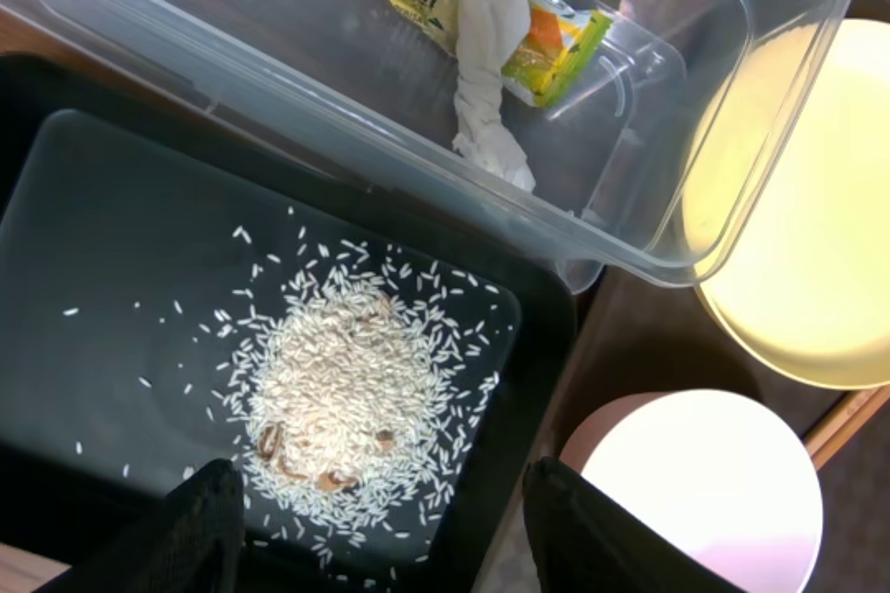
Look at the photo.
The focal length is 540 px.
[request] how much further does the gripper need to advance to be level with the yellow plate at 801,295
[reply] 18.7 cm
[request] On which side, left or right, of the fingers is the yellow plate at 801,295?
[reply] Right
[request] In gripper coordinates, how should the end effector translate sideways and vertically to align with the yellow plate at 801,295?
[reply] Right by 22.7 cm, then down by 5.2 cm
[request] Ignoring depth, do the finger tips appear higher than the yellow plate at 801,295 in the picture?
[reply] No
